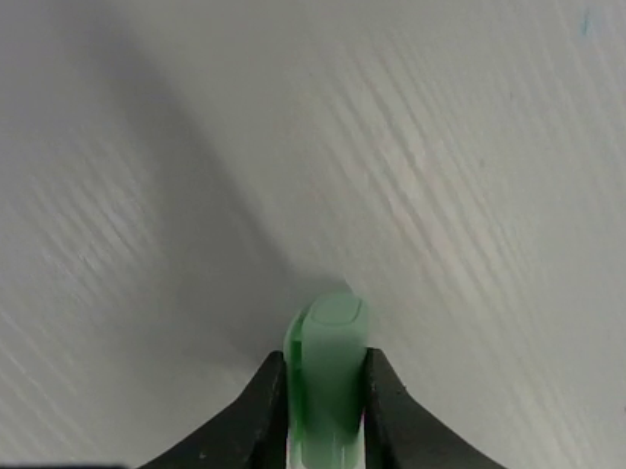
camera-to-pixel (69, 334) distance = 5.4 inches
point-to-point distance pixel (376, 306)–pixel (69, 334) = 2.9 inches
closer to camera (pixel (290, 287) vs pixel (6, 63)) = pixel (6, 63)
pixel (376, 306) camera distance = 5.8 inches
